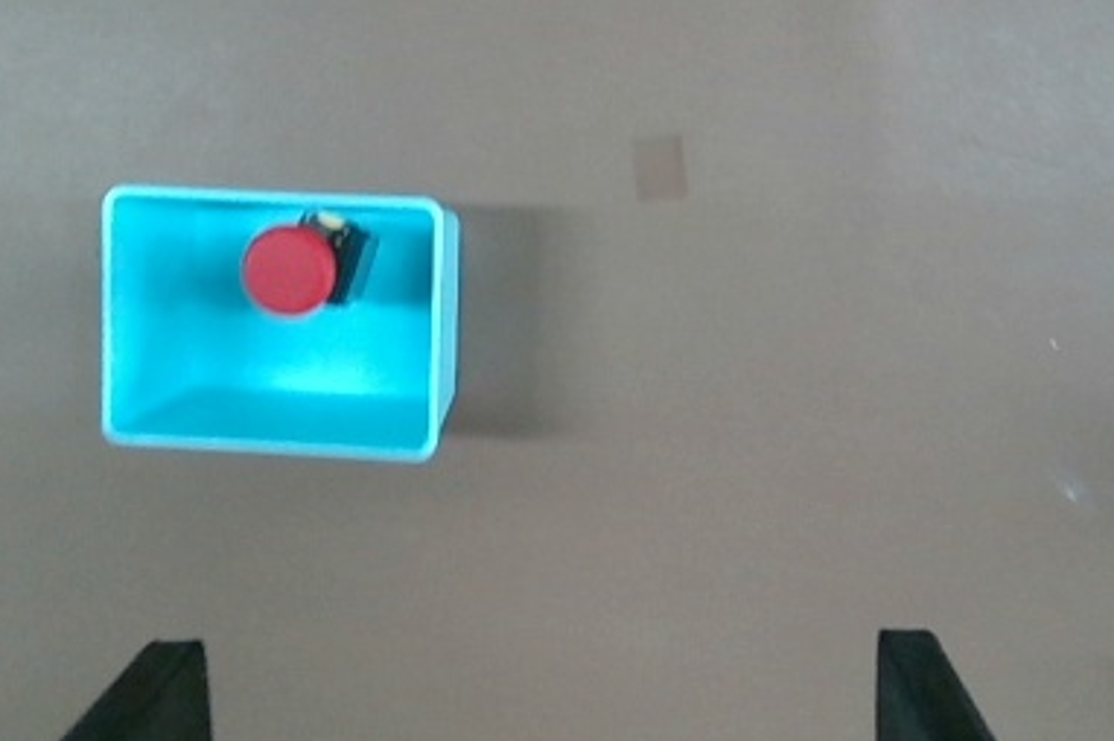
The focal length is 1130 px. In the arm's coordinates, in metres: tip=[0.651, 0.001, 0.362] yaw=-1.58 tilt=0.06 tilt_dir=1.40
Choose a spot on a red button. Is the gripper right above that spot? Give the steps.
Red button: pixel (293, 266)
Spot straight below the gripper: (649, 305)
Offset right in the image ≈ -0.140 m
Offset up in the image ≈ 0.029 m
Image right, in the arm's axes = (cos(yaw), sin(yaw)) = (cos(-1.58), sin(-1.58)) = (-0.009, -1.000)
Image up, in the arm's axes = (-sin(yaw), cos(yaw)) = (1.000, -0.009)
Move = offset right * image right + offset up * image up = -0.140 * (-0.009, -1.000) + 0.029 * (1.000, -0.009) = (0.030, 0.140) m
Goal = tip + move = (0.651, 0.001) + (0.030, 0.140) = (0.681, 0.141) m
Length of the move = sqrt(0.030^2 + 0.140^2) = 0.143 m
Lined up (within 0.02 m)? 0.143 >= 0.02, so no
